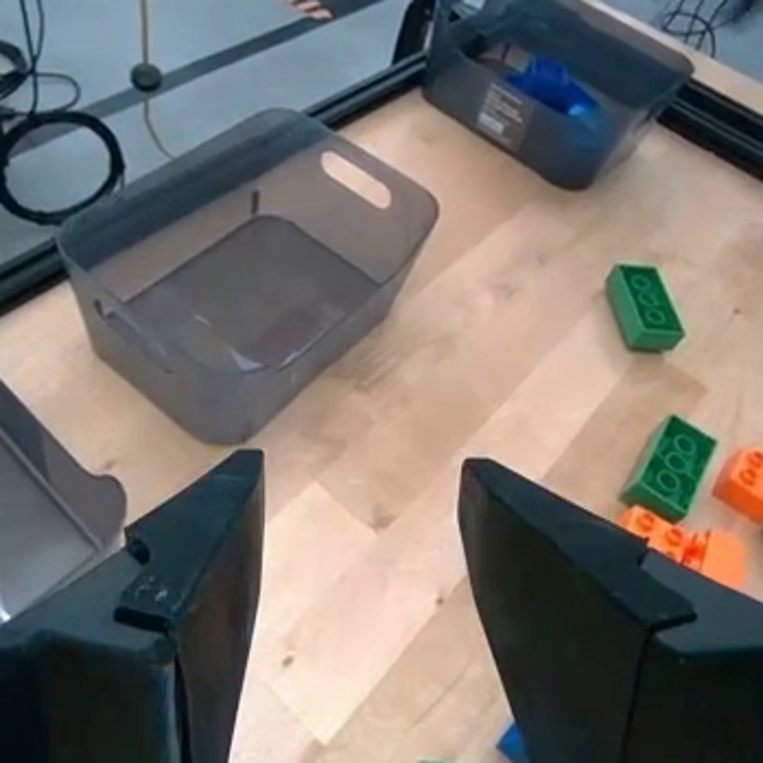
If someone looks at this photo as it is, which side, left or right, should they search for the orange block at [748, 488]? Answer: right
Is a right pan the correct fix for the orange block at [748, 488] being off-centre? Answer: yes
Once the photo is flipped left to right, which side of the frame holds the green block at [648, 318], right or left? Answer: left
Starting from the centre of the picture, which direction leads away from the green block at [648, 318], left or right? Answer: left
